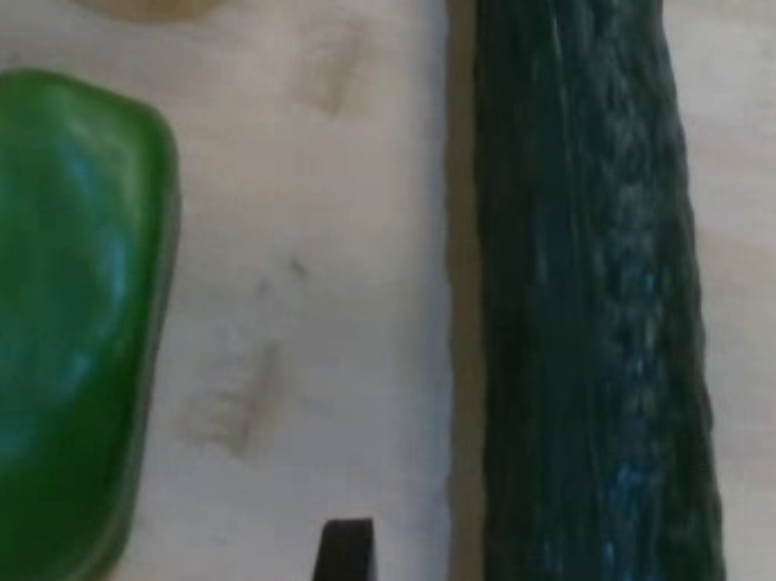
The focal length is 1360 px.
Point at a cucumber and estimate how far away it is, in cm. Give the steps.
Location: (602, 496)
Endpoints: (483, 283), (698, 276)
Size in pixels = sqrt((698 - 483)**2 + (283 - 276)**2) = 215 px
Real size ~ 3.7 cm
Depth = focal length * real size / size in pixels = 1360 * 3.7 / 215 = 23.4 cm
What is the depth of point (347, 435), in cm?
25.6
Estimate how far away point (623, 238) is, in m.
0.229
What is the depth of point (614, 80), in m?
0.241
